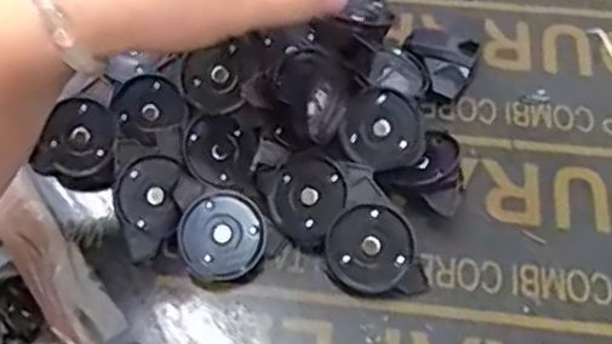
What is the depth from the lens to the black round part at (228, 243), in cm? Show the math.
Edge pixels: (222, 190), (222, 284)
True size parallel to the image plane ~ 4.7 cm
Size in pixels = 284 - 190 = 94 px
Focal length ~ 750 px
Depth = focal length * true size / size in pixels = 750 * 4.7 / 94 = 37.5 cm
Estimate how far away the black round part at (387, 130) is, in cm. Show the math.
Edge pixels: (338, 130), (425, 130)
True size parallel to the image plane ~ 4.6 cm
Size in pixels = 425 - 338 = 87 px
Depth = focal length * true size / size in pixels = 750 * 4.6 / 87 = 39.7 cm
